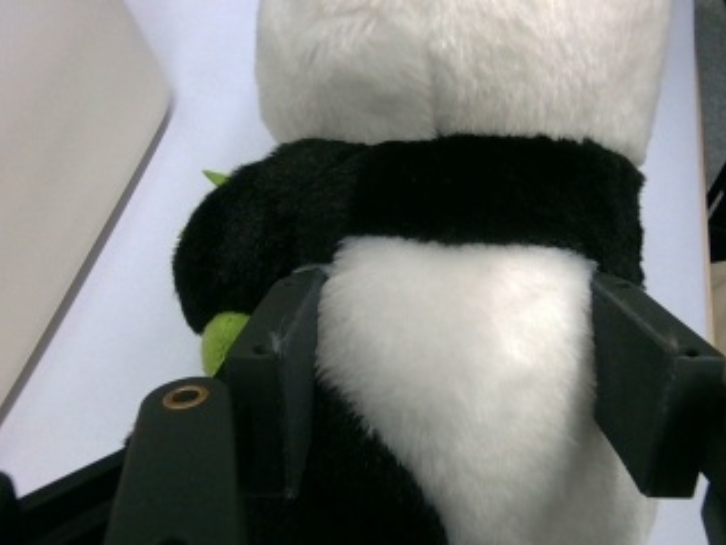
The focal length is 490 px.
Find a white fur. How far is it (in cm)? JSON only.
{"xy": [380, 71], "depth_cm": 11.4}
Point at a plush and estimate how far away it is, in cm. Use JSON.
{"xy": [448, 182], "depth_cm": 11.5}
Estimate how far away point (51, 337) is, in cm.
24.3
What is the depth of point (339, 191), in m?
0.116
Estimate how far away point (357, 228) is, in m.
0.115
